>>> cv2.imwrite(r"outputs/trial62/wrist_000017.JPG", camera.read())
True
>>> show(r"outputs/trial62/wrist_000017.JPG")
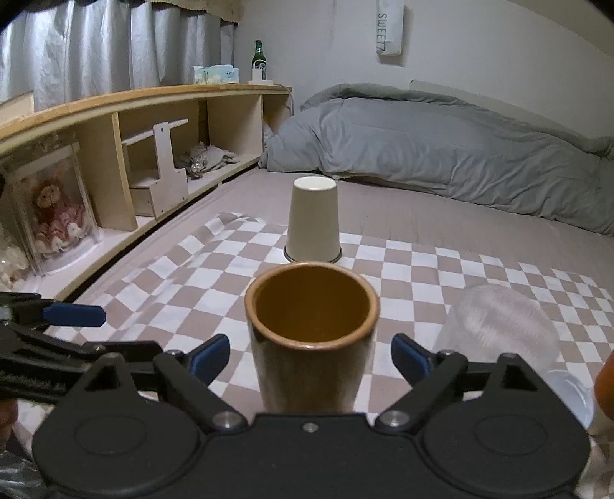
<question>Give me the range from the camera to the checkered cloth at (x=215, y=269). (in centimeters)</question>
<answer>Approximately 36.5 cm.</answer>
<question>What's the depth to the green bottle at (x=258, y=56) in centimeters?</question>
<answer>Approximately 107.3 cm.</answer>
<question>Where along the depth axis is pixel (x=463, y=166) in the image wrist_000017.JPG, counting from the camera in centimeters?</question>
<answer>Approximately 84.9 cm.</answer>
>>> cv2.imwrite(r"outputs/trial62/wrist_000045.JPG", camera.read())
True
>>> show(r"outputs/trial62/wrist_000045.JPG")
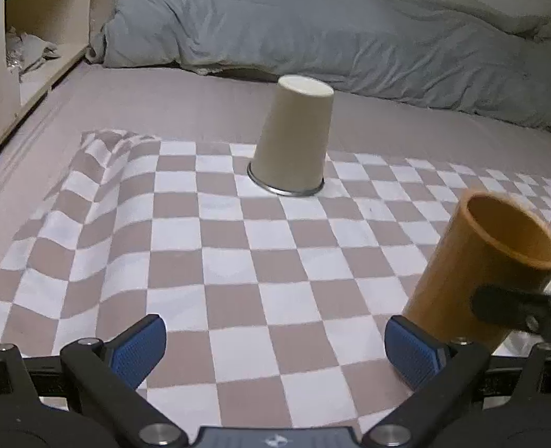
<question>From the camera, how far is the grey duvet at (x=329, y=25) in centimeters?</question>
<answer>Approximately 95.9 cm.</answer>
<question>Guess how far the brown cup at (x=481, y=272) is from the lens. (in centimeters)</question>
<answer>Approximately 17.7 cm.</answer>
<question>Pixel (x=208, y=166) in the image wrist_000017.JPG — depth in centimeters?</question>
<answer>Approximately 82.8 cm.</answer>
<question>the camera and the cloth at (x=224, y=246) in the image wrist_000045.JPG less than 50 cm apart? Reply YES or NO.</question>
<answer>YES.</answer>
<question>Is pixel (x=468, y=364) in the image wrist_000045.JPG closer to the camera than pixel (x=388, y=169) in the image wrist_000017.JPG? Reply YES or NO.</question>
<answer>YES.</answer>
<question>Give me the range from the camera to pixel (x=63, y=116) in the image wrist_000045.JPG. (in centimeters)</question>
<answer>Approximately 56.4 cm.</answer>
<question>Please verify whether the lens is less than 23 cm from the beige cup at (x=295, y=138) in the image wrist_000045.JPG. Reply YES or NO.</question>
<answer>NO.</answer>
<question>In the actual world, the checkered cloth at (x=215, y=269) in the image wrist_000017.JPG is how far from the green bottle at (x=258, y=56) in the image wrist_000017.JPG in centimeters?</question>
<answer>Approximately 123.5 cm.</answer>
